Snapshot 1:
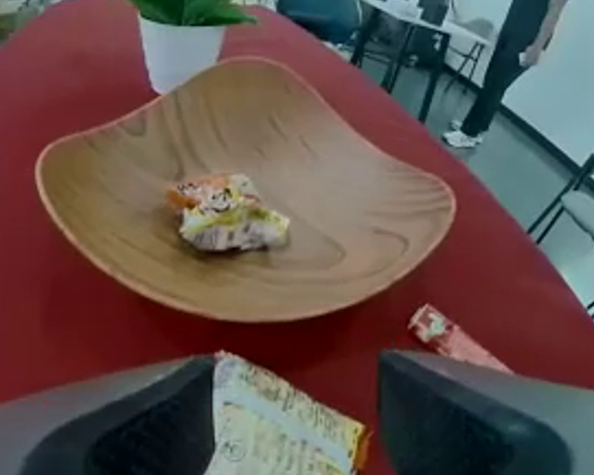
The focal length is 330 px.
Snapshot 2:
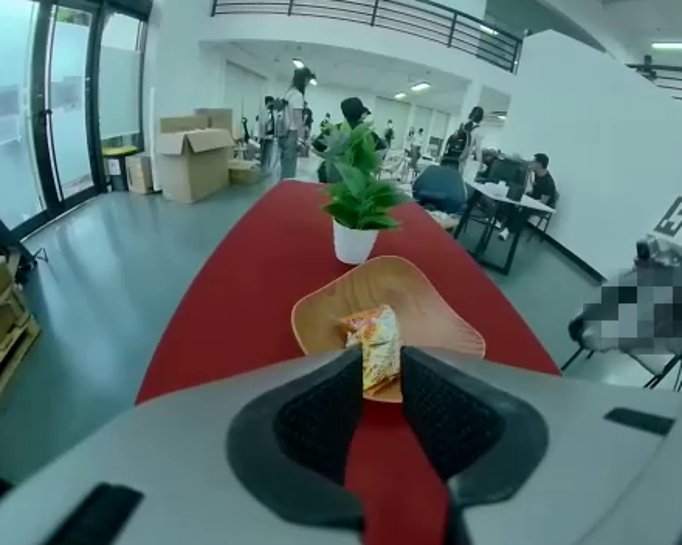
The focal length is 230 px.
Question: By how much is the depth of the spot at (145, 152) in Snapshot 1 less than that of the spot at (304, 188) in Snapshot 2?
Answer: 73.8 centimeters

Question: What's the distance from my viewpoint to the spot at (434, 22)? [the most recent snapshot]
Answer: about 260.5 centimeters

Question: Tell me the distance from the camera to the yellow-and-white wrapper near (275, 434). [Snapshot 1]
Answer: about 15.2 centimeters

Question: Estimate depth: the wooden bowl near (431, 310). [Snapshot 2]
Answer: about 36.9 centimeters

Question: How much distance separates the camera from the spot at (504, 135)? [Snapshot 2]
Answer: about 353.9 centimeters

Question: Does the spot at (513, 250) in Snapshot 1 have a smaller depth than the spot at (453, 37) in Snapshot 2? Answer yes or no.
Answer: yes

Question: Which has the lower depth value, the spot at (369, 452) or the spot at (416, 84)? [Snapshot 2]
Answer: the spot at (369, 452)

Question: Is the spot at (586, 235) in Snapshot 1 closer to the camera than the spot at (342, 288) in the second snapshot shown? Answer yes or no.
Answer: no

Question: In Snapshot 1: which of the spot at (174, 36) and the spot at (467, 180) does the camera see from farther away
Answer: the spot at (467, 180)

